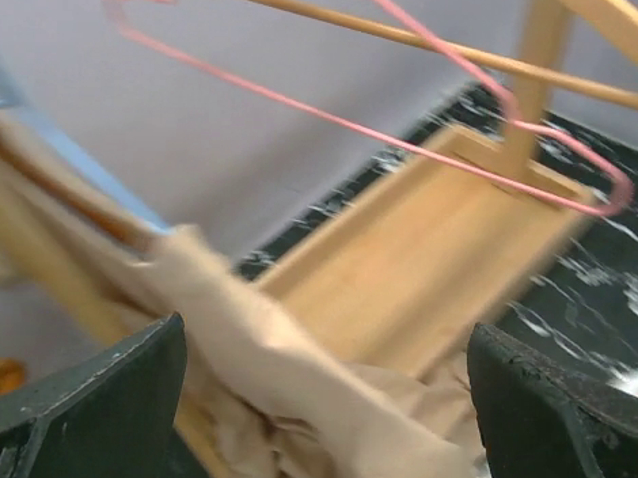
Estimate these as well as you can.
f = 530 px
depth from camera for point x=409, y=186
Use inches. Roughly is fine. 31 inches
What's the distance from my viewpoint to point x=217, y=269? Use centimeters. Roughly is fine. 24 centimeters
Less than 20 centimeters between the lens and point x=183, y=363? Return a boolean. True
